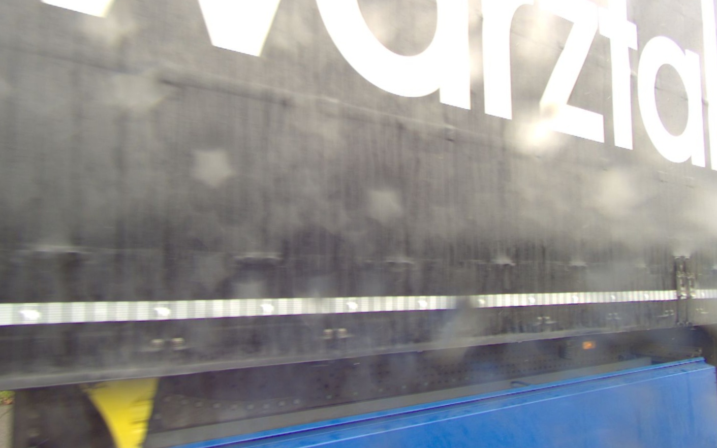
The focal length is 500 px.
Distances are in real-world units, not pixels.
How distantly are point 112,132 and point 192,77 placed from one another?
0.91 ft

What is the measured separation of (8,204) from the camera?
4.07ft

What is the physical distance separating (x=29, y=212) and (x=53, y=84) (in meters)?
0.32

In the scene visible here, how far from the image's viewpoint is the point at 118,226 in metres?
1.35

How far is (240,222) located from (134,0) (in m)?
0.67

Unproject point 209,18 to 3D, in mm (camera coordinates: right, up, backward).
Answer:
(-451, 592, -1515)

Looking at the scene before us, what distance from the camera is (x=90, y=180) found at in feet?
4.26

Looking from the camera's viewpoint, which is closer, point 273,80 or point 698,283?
point 273,80

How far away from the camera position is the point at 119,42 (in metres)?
1.38

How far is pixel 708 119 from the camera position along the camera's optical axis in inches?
137

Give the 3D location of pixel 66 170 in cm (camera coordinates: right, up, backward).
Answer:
(-76, 13, -126)

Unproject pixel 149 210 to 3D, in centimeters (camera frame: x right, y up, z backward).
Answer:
(-59, 4, -139)

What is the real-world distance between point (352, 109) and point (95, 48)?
2.75 ft

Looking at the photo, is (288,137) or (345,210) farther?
(345,210)

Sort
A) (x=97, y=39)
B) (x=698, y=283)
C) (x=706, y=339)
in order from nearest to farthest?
1. (x=97, y=39)
2. (x=698, y=283)
3. (x=706, y=339)

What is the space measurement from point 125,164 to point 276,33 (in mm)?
664

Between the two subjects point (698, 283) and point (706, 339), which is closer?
point (698, 283)

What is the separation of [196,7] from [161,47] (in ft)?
0.62

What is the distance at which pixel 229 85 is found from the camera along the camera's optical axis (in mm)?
1553

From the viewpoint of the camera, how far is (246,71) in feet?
5.19

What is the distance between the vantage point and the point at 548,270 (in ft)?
7.86

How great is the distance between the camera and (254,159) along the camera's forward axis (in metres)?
1.58

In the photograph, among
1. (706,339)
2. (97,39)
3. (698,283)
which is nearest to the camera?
(97,39)
